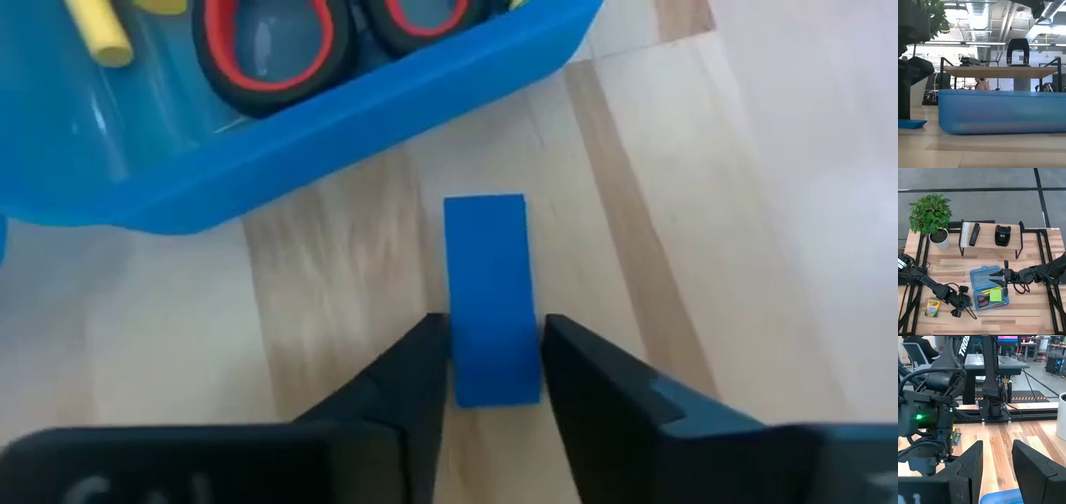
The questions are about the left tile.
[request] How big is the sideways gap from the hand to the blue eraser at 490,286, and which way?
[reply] 0.2 centimetres to the left
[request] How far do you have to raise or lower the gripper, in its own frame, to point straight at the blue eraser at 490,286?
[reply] 1.4 centimetres up
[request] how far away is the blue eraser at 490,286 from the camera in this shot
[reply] approx. 10.2 centimetres
